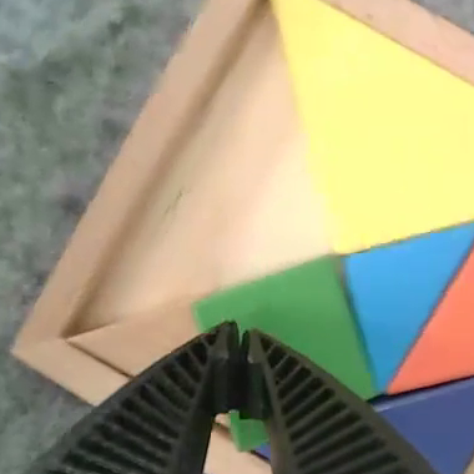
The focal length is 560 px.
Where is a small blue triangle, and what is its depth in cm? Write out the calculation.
Position in the image: (397, 281)
Opposite edges: (350, 256), (434, 307)
Size in pixels = sqrt((434 - 350)^2 + (307 - 256)^2) = 98 px
Actual size ≈ 2.3 cm
Distance = focal length * actual size / size in pixels = 560 * 2.3 / 98 = 13.1 cm
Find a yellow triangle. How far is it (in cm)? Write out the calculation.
Position in the image: (415, 152)
Opposite edges: (351, 251), (451, 74)
Size in pixels = sqrt((451 - 351)^2 + (251 - 74)^2) = 203 px
Actual size ≈ 4.7 cm
Distance = focal length * actual size / size in pixels = 560 * 4.7 / 203 = 13.0 cm
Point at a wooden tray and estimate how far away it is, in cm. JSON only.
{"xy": [208, 172], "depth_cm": 14.1}
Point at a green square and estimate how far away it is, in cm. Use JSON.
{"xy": [297, 303], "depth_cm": 13.5}
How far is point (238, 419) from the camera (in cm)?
13.2
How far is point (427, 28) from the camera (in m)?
0.13
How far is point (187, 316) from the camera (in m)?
0.14
